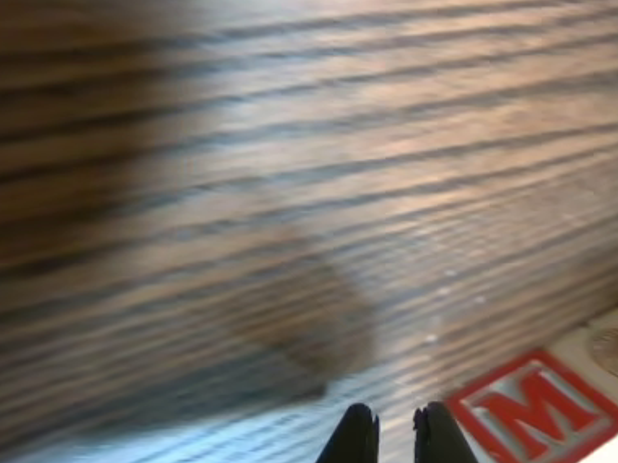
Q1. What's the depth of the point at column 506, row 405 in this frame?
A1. ~11.1 cm

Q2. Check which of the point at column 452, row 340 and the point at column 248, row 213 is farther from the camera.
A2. The point at column 452, row 340

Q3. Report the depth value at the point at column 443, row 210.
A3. ~9.7 cm

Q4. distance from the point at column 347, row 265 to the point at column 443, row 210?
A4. ~2.1 cm

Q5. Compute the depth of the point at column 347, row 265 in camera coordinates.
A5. ~9.3 cm

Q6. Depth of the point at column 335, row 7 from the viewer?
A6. ~7.6 cm

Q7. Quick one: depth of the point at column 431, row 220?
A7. ~9.7 cm

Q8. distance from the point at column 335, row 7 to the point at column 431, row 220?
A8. ~4.1 cm

